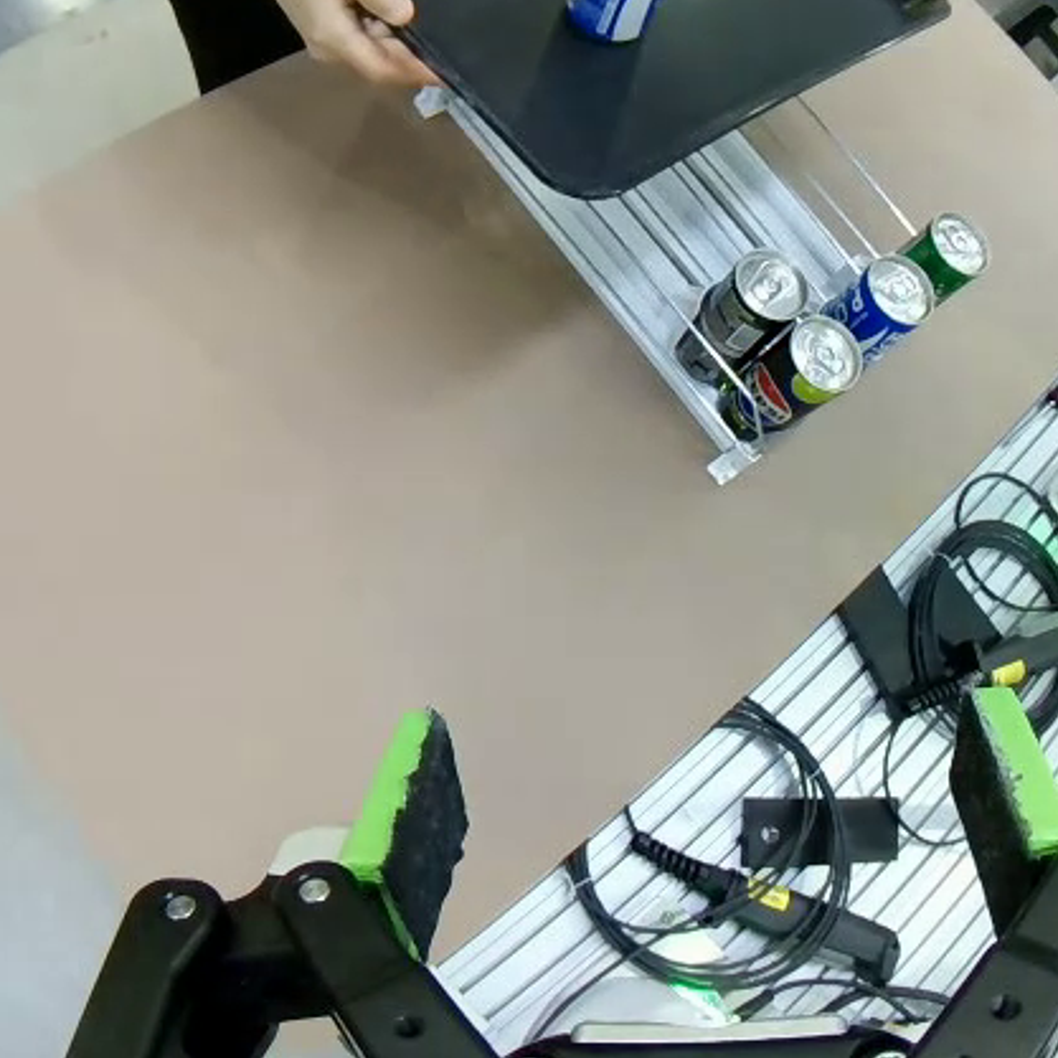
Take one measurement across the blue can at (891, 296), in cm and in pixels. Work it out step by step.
Real span ≈ 6.4 cm
Edges: (851, 331), (923, 270)
Span in the image = sqrt((923 - 851)^2 + (331 - 270)^2) = 94 px
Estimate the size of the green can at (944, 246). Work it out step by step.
Real span ≈ 4.8 cm
Edges: (929, 225), (969, 281)
Span in the image = sqrt((969 - 929)^2 + (281 - 225)^2) = 69 px
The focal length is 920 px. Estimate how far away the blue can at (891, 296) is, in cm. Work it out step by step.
Distance = focal length * real span / span in the image = 920 * 6.4 / 94 = 62.6 cm
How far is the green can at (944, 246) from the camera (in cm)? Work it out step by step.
Distance = focal length * real span / span in the image = 920 * 4.8 / 69 = 64.0 cm
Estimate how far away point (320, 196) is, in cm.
62.0
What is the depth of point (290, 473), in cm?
55.9
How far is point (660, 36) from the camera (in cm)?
55.4
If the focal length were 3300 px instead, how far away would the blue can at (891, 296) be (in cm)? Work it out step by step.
Distance = focal length * real span / span in the image = 3300 * 6.4 / 94 = 224.7 cm
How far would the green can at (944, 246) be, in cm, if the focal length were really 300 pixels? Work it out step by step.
Distance = focal length * real span / span in the image = 300 * 4.8 / 69 = 20.9 cm
